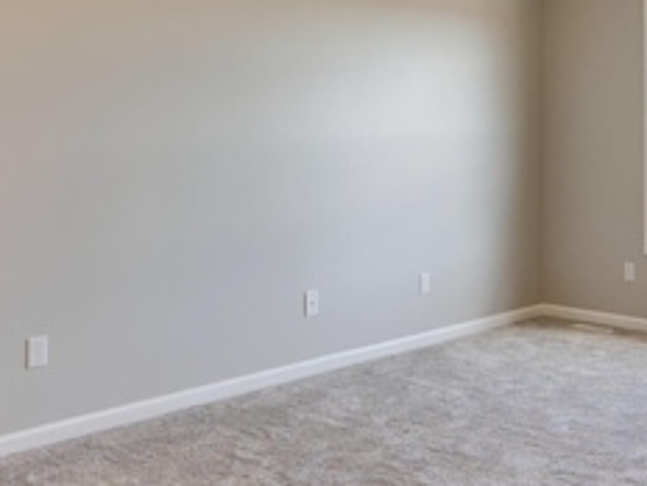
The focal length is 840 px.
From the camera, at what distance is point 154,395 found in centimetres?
387

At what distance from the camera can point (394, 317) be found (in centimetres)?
479

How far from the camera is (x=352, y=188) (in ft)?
14.8

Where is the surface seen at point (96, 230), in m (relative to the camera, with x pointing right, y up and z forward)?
(-0.90, 0.07, 3.63)

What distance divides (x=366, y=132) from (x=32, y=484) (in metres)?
2.29

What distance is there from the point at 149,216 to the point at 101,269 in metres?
0.29

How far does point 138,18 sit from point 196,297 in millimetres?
1247

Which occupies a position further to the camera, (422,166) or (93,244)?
(422,166)

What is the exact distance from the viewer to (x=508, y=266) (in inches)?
214

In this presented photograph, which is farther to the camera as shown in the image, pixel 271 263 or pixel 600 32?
pixel 600 32

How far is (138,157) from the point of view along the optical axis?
3713mm

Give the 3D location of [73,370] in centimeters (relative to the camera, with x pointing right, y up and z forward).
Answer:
(-96, -49, 364)

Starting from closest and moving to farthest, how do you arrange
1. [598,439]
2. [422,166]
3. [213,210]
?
[598,439] → [213,210] → [422,166]

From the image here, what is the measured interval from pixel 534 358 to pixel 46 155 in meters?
2.65

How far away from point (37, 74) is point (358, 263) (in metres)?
1.89

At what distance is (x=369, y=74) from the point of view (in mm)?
4504

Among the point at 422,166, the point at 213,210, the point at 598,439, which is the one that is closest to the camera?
the point at 598,439

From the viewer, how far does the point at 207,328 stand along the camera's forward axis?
158 inches

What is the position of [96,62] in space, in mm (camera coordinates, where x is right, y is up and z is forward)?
(-903, 747, 3559)

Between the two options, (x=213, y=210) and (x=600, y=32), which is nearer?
(x=213, y=210)

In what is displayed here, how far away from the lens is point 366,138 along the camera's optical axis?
14.9ft

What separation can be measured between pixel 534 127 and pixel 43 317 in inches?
131

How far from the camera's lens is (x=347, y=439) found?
3.45 meters
